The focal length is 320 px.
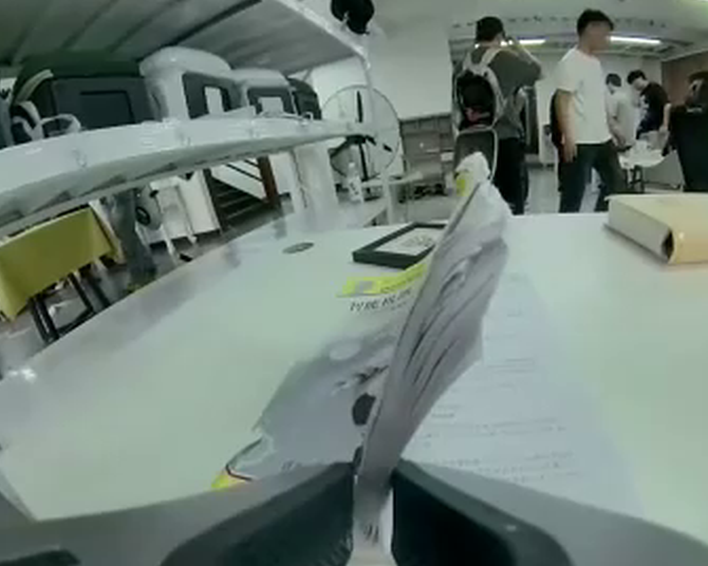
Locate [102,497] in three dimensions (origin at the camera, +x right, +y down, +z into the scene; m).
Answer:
(-0.165, 0.135, 0.151)

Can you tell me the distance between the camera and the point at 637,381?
0.498 ft

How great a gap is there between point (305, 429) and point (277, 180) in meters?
4.660

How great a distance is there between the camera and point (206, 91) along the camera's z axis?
749 millimetres

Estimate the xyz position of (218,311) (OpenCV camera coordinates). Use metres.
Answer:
(-0.170, 0.035, 0.385)

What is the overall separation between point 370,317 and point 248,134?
58.5cm

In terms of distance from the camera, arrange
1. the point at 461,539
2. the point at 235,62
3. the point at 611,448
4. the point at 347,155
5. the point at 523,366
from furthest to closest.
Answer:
the point at 347,155 > the point at 235,62 > the point at 523,366 > the point at 611,448 > the point at 461,539

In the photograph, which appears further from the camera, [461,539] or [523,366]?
[523,366]

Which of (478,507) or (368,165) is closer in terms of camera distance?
(478,507)

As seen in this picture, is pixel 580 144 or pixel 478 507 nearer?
pixel 478 507

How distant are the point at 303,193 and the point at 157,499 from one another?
199.9cm

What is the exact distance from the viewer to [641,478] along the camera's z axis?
0.329ft

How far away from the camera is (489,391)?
0.173 m

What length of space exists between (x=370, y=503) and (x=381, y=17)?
16.295 ft

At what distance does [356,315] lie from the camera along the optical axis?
287 millimetres

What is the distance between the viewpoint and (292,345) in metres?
0.269

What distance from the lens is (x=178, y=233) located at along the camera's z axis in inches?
140.67

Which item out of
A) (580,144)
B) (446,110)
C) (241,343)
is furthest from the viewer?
(446,110)

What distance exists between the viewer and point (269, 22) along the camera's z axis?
35.82 inches

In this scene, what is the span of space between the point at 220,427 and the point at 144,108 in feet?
2.374

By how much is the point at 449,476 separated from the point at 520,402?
102 mm

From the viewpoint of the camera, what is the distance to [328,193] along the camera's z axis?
6.854 feet

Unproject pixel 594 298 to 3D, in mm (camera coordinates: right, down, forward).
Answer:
(213, 12, 241)
